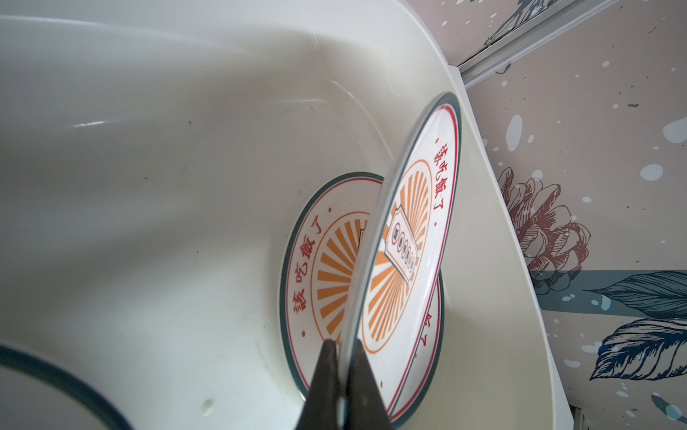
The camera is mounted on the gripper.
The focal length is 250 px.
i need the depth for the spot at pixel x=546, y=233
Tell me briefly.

20.4 inches, roughly.

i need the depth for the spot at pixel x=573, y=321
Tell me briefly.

20.8 inches, roughly.

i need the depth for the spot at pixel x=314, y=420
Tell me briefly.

2.4 inches, roughly.

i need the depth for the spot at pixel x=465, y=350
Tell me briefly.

10.0 inches, roughly.

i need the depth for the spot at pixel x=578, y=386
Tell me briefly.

21.9 inches, roughly.

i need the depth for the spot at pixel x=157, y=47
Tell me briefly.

4.0 inches, roughly.

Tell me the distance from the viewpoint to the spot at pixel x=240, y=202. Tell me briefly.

The camera is 6.1 inches from the spot at pixel x=240, y=202.

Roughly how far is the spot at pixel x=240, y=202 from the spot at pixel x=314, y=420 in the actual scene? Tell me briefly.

It's about 4.8 inches.

